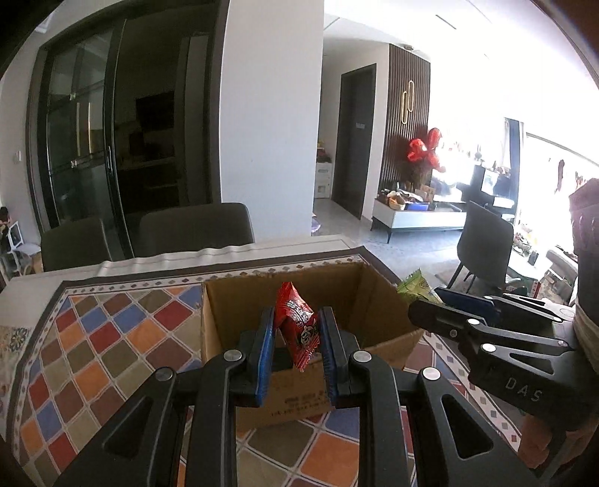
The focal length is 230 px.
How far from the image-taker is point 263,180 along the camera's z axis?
4.408ft

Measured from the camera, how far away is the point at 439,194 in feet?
8.795

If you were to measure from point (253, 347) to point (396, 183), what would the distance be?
8.954 ft

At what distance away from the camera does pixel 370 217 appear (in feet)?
8.972

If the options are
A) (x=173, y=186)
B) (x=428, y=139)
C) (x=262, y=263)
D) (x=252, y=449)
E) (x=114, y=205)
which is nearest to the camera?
(x=252, y=449)

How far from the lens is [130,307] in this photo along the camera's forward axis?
1.335 feet

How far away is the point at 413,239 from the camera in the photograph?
251.1 cm

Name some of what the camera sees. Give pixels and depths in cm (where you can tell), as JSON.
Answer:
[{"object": "open cardboard box", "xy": [378, 300], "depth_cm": 31.1}, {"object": "checkered counter", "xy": [94, 348]}, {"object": "red snack packet", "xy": [296, 326], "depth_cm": 11.0}]

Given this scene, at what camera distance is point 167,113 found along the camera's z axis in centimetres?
236.7

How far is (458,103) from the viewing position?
2066 millimetres

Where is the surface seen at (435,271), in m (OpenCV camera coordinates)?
(1.349, 0.163, 1.943)

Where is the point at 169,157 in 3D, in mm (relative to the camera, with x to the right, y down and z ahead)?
(-1770, -1359, 2658)

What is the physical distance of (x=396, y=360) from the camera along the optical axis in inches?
8.92

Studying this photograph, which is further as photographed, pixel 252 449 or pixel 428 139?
pixel 428 139

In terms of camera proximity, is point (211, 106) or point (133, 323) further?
point (211, 106)

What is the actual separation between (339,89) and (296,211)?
261.7 centimetres

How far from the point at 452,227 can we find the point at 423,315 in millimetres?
3280

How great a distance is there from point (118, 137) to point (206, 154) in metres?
2.531
